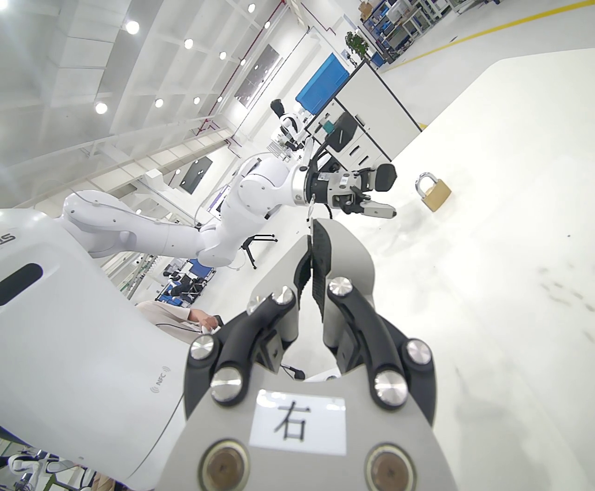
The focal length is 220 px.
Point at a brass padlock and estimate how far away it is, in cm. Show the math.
Location: (437, 195)
Edges: (422, 199), (441, 180)
Span in the image = sqrt((441 - 422)^2 + (199 - 180)^2) = 27 px
Actual span: about 4.1 cm
Depth = focal length * actual span / span in the image = 220 * 4.1 / 27 = 33.4 cm
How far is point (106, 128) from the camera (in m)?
3.386
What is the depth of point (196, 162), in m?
5.326
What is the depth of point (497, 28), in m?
2.156
